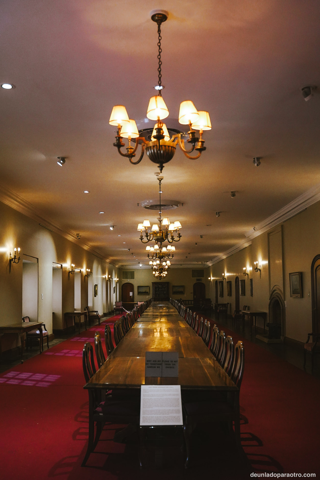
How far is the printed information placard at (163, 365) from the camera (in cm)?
309.0
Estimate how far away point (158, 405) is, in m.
2.568
